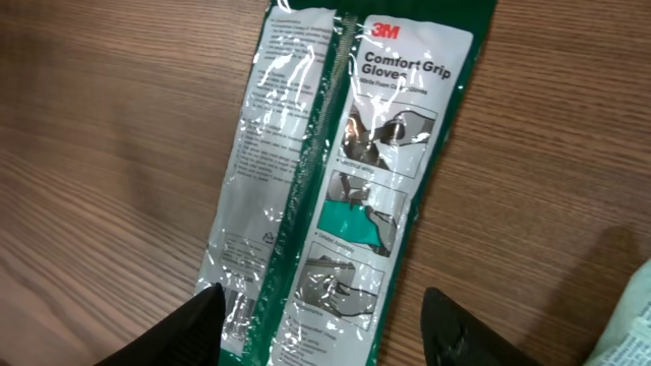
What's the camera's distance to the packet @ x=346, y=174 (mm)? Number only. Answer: 198
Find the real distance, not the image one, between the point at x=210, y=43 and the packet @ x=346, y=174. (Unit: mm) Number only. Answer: 149
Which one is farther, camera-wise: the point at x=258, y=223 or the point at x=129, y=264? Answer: point at x=129, y=264
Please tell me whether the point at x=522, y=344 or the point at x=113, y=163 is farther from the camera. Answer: point at x=113, y=163
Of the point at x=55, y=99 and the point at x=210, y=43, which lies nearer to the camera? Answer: point at x=210, y=43
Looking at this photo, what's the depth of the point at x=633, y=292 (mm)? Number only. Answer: 146
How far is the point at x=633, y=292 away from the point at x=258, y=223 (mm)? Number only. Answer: 197
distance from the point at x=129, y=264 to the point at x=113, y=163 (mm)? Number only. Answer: 89
